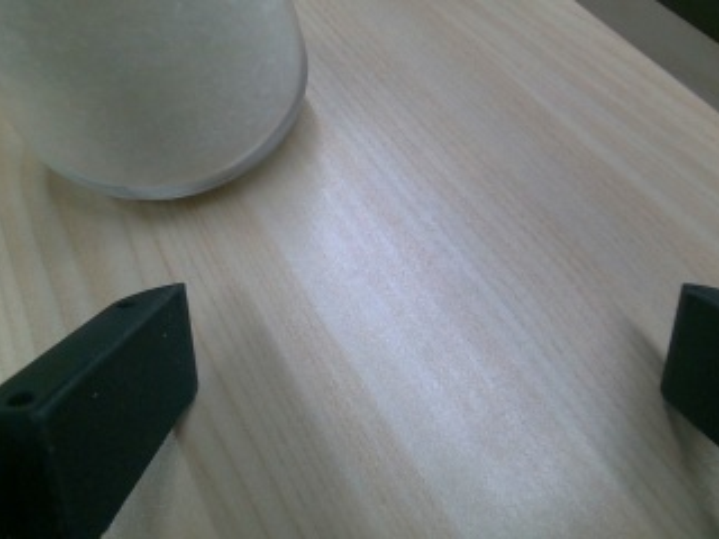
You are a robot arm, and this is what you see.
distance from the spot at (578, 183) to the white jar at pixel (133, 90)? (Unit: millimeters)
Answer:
Looks like 135 millimeters.
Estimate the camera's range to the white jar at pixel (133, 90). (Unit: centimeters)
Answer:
12.7 centimeters, roughly.
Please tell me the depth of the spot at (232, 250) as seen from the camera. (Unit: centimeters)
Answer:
Roughly 15.1 centimeters.
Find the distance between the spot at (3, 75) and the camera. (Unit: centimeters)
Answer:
Looks like 12.3 centimeters.
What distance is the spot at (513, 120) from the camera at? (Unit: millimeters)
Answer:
Roughly 172 millimeters.
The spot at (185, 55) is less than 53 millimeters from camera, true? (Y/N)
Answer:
N.
